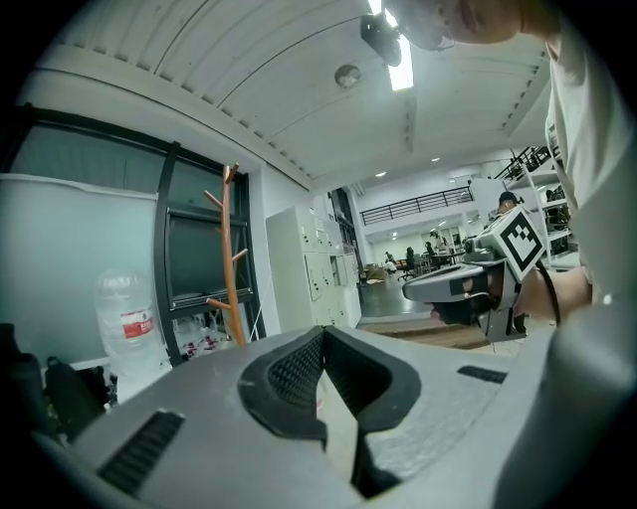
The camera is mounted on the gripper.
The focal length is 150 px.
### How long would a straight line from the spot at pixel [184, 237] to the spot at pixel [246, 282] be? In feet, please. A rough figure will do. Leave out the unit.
3

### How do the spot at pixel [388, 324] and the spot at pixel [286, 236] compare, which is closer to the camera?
spot at pixel [286, 236]

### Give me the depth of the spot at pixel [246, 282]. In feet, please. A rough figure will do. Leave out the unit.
5

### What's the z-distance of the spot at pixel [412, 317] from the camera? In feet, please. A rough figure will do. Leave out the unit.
7

